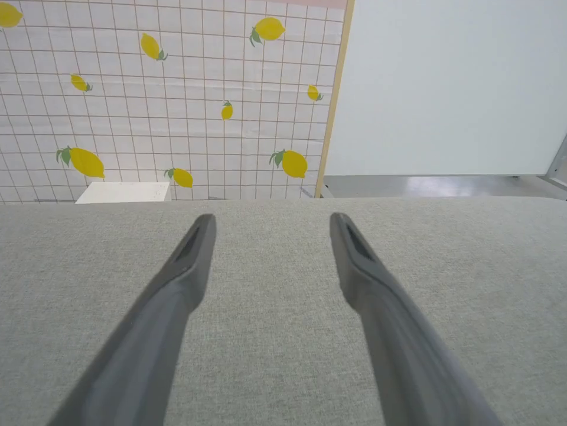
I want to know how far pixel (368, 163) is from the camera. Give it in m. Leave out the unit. 1.172
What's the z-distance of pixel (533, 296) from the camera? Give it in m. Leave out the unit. 0.270
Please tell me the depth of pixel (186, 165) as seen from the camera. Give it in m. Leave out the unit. 0.830
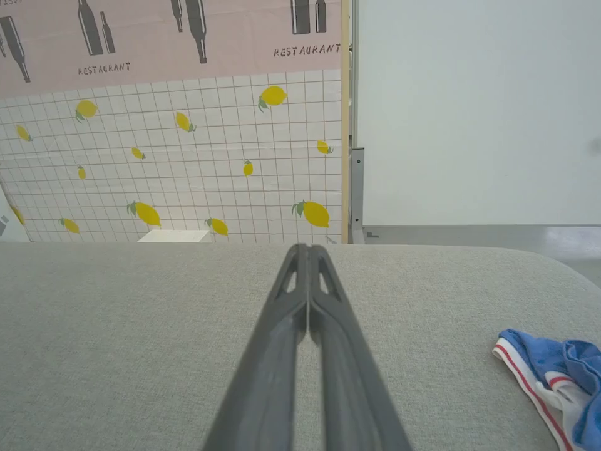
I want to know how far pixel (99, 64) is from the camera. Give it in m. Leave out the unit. 0.884
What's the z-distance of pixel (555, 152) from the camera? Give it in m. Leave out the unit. 0.987
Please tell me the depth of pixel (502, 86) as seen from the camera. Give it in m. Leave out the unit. 0.931
